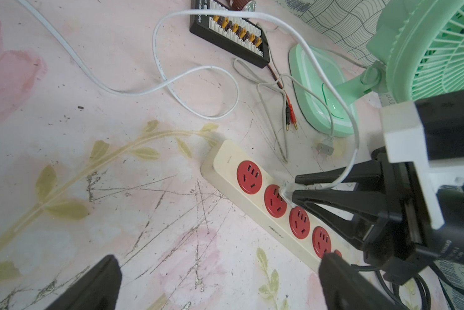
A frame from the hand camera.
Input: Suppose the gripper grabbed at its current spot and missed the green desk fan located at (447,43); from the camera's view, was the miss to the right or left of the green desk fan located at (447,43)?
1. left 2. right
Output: 1.
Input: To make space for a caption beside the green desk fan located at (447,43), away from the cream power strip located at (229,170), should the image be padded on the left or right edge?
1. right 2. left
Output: 1.
